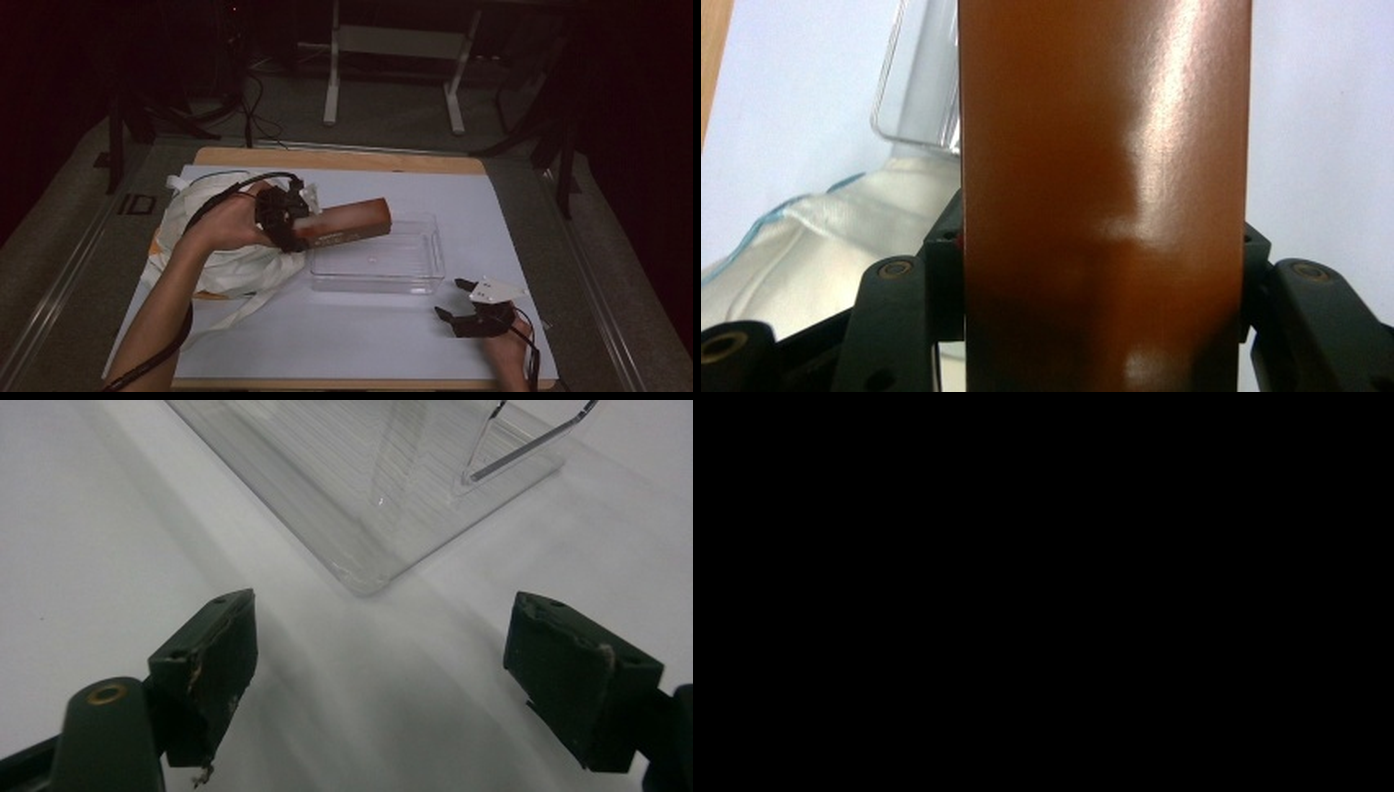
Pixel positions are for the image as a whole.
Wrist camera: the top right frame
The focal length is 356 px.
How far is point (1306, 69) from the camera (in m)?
0.225
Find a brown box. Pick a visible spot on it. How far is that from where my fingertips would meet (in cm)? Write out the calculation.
Where the fingertips would meet: at (1077, 219), depth ≈ 11.4 cm
Brown box: at (1102, 164), depth ≈ 6.8 cm
Forward = object depth - fingertip depth = 6.8 - 11.4 = -4.6 cm
Right of the fingertips ≈ 0.1 cm
Down from the fingertips ≈ -1.4 cm
Straight-line distance = sqrt(forward^2 + right^2 + down^2) = sqrt((-4.6)^2 + 0.1^2 + (-1.4)^2) = 4.8 cm
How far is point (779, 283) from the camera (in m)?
0.189
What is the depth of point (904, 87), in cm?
25.7
